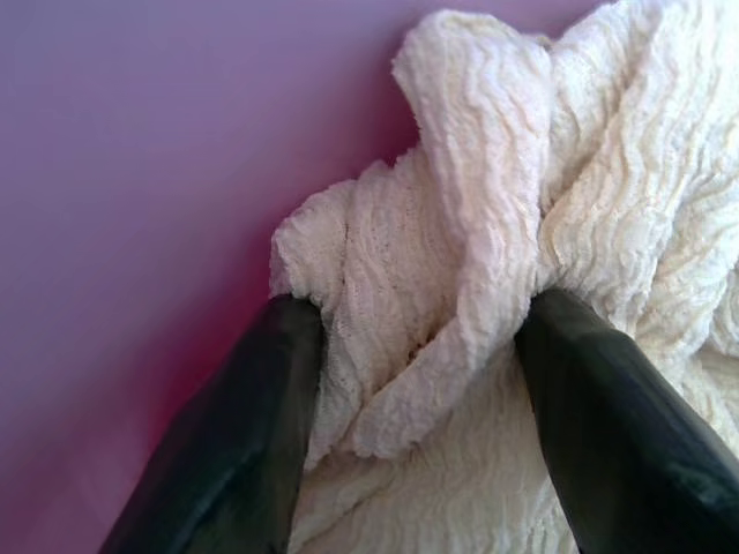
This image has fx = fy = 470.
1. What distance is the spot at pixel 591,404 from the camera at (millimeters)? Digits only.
63
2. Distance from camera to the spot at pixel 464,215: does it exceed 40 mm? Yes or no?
yes
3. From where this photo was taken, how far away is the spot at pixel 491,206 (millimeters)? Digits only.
73
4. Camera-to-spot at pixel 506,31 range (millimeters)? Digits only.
77
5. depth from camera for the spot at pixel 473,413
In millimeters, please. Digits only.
87
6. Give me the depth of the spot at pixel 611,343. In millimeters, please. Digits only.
67
